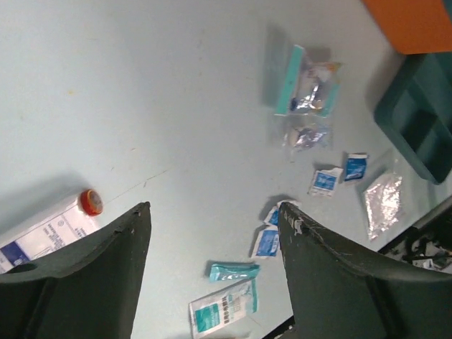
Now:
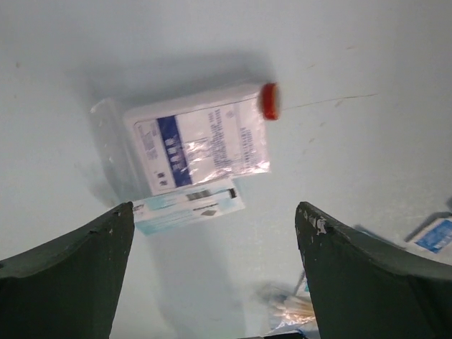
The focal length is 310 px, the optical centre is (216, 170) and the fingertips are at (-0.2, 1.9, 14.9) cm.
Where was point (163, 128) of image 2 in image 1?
[8, 253]
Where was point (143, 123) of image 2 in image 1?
out of view
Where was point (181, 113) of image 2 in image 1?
[20, 237]
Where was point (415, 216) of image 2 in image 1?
[245, 237]
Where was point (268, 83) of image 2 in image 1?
[84, 191]
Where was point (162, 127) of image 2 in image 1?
[7, 253]
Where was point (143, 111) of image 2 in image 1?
out of view
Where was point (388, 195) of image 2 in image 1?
[217, 231]
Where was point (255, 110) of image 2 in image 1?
[80, 213]
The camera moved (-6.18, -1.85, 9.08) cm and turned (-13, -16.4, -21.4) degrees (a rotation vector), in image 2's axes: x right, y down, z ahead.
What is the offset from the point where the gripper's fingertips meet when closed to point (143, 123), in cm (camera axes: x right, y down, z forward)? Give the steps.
Same point in image 1: out of view, so can't triangulate
Depth ~ 20.6 cm
Right of the camera = (x - centre x) * depth / focal length = (143 - 216) * 20.6 / 310 = -4.9 cm
Down from the camera = (y - centre y) * depth / focal length = (123 - 170) * 20.6 / 310 = -3.1 cm
Offset = (right, down, depth) - fingertips = (-4.9, -3.1, 20.6) - (-0.2, 1.9, 14.9) = (-4.7, -5.0, 5.7) cm
Between the fingers? no
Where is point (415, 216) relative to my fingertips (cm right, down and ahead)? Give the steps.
Same point in image 1: (245, 237)
Lens distortion: small
Corrected for the turn = (245, 237) rotated by (13, 16.4, 21.4) degrees = (321, 192)
Shift in x = 321 - 415 = -94 px
Pixels from centre = 321 - 216 = 105 px
Depth = (focal length * move right - pixels from centre * move ahead) / shift = (310 * (-6.18) - 105 * 9.08) / (-94) = (-1915.8 - 953.4) / (-94) = -2869.2 / (-94) = 30.5 cm
Right of the camera ~ 19.8 cm
Down from the camera ~ 4.6 cm
Offset = (right, down, depth) - fingertips = (19.8, 4.6, 30.5) - (-0.2, 1.9, 14.9) = (20.0, 2.7, 15.6) cm
Between the fingers? no
